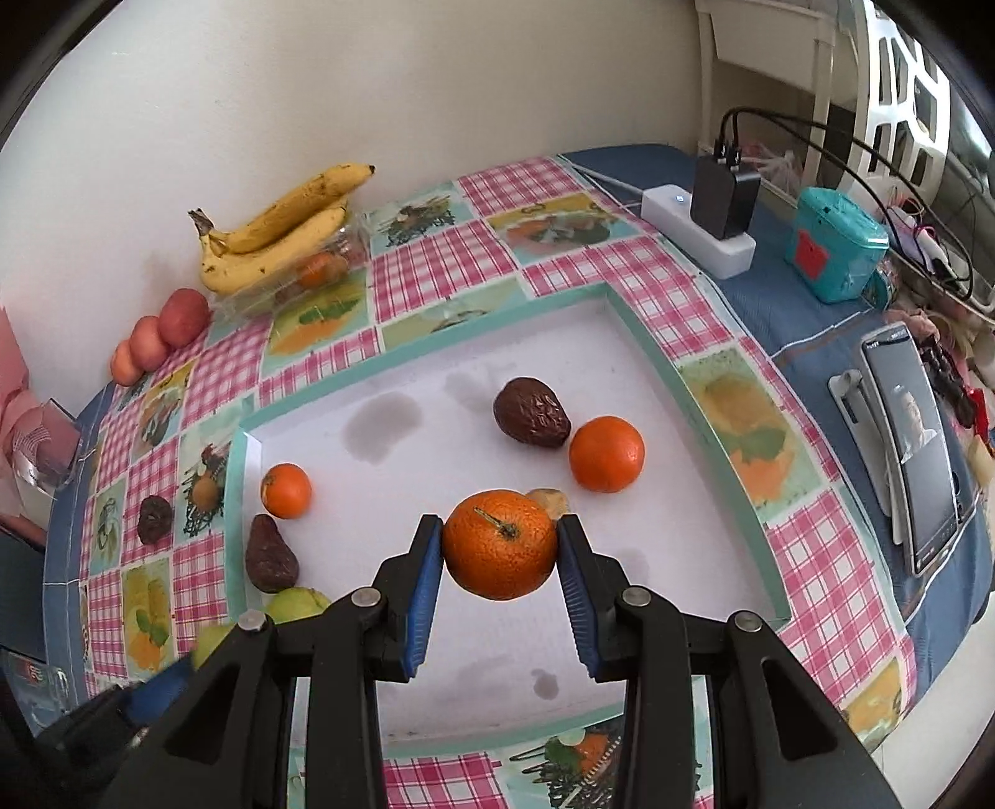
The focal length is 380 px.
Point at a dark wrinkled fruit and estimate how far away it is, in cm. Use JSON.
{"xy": [530, 414], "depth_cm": 20.2}
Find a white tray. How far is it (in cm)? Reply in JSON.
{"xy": [398, 436], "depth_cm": 24.2}
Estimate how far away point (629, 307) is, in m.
0.220
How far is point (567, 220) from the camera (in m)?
0.326
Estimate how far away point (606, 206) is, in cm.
33.5
